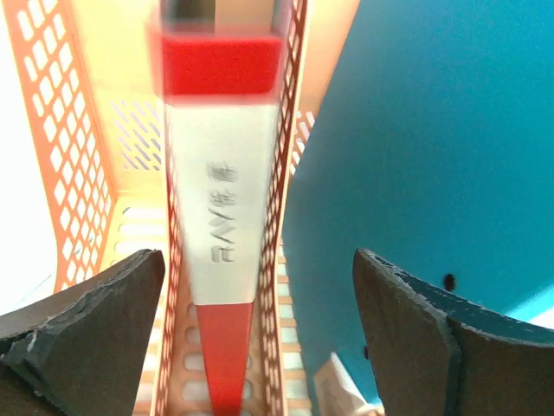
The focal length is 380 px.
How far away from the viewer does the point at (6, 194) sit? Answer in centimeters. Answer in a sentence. The camera is separated from the point at (6, 194) by 31.8 cm.
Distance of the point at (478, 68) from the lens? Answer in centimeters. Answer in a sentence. Relative to the camera, the point at (478, 68) sits at a depth of 16.1 cm.
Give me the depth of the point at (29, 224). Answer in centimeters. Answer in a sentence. The point at (29, 224) has a depth from the camera of 35.4 cm.
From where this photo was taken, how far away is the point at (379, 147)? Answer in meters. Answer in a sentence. In camera coordinates, the point at (379, 147) has a depth of 0.234 m.
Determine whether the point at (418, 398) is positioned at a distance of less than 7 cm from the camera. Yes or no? No
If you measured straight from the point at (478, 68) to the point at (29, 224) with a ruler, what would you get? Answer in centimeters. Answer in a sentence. A straight line from the point at (478, 68) to the point at (29, 224) would be 38.7 cm long.
